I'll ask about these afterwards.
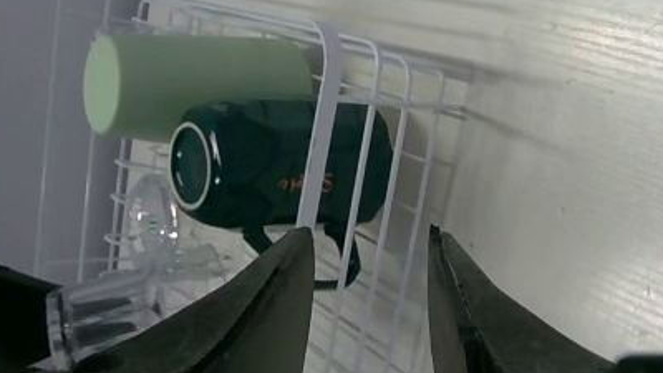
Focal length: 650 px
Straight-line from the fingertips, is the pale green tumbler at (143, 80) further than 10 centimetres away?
Yes

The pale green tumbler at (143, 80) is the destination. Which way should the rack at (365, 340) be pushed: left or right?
left

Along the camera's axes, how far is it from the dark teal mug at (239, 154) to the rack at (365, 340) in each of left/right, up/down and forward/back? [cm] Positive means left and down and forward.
(-6.0, +12.5, +11.1)

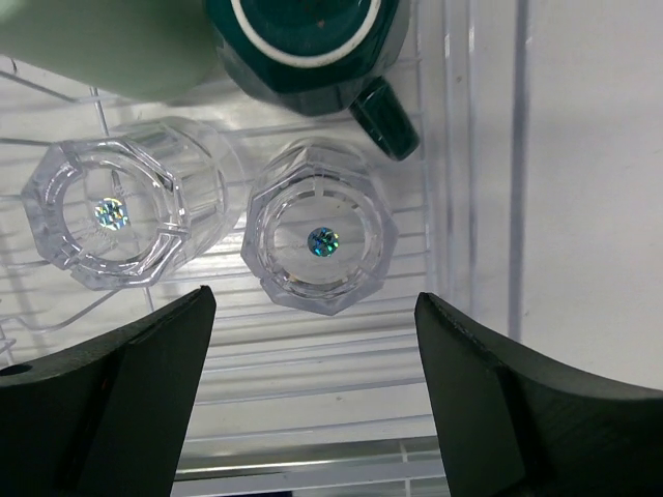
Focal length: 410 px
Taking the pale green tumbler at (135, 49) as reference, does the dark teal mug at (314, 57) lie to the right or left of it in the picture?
right

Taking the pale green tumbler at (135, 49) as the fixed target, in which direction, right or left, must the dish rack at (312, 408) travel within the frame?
left

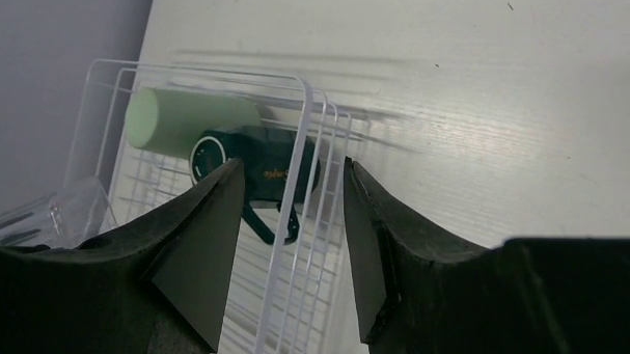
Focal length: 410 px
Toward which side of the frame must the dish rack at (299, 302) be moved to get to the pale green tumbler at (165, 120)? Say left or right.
left

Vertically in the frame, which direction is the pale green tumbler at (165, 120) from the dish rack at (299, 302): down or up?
up

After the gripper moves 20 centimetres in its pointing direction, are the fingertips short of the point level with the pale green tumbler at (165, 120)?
No

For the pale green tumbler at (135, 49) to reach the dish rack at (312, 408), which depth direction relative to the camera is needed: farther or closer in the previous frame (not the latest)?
farther

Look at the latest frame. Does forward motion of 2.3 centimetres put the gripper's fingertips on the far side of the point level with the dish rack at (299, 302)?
No

